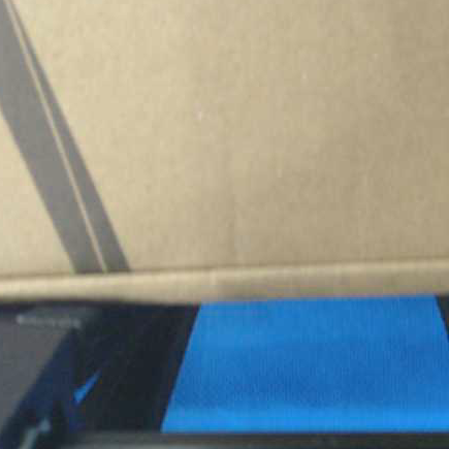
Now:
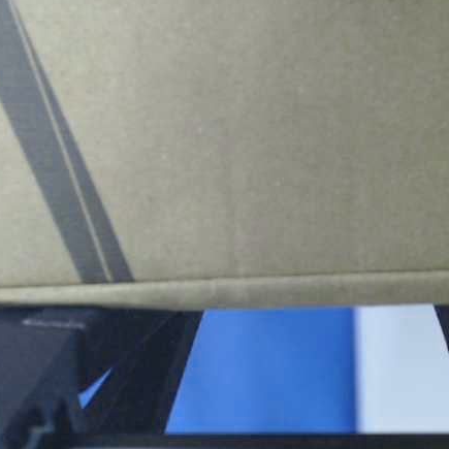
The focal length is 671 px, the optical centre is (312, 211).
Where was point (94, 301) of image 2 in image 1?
moved
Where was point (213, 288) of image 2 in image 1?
moved
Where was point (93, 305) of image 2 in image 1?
moved
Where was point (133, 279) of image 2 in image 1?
moved
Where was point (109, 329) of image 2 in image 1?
on the gripper
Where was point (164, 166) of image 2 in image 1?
moved
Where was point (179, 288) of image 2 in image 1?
moved
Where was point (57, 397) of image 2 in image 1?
on the gripper
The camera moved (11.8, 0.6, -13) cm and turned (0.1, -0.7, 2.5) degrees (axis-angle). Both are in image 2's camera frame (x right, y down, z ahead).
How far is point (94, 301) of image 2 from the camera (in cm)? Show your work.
Match in image 1: it moved, so can't triangulate
Depth by eye ≈ 9.8 cm
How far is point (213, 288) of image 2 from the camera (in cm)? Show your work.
Match in image 1: it moved, so can't triangulate
Depth by eye ≈ 9.7 cm
